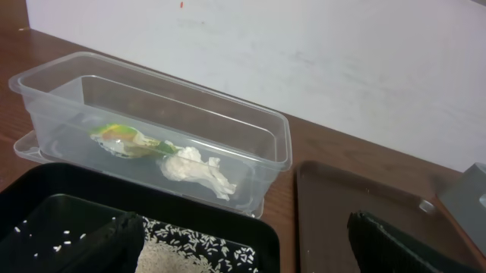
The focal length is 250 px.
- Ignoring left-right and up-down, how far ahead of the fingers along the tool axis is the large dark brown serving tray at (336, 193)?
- 267 mm or so.
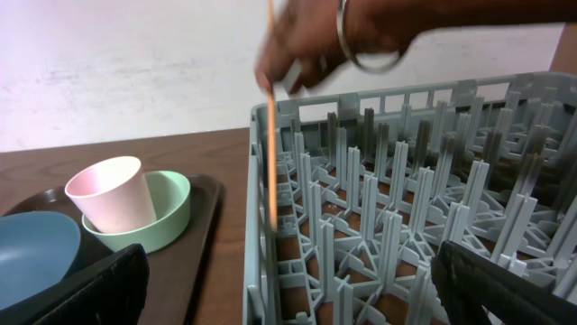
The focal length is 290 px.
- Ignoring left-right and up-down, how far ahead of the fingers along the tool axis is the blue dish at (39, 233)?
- 200 mm or so.
